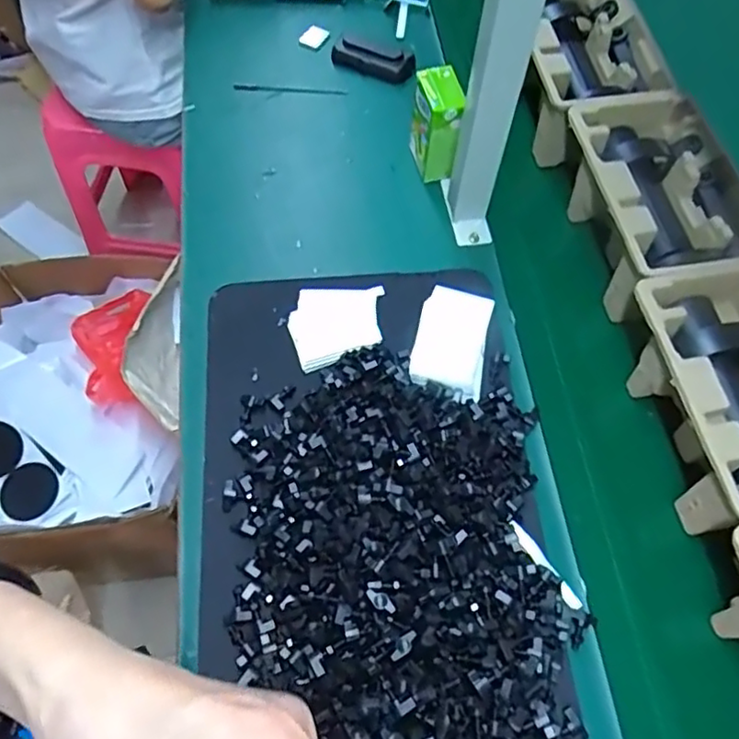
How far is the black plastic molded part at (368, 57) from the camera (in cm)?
84.7
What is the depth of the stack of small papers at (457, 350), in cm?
61.5
